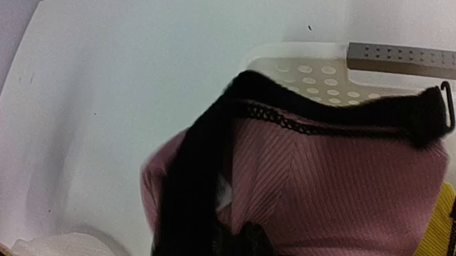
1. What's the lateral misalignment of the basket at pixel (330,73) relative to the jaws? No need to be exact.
Right 6 centimeters.
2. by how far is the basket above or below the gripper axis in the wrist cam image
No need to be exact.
Up 2 centimeters.
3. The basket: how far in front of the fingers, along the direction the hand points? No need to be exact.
Approx. 9 centimeters.
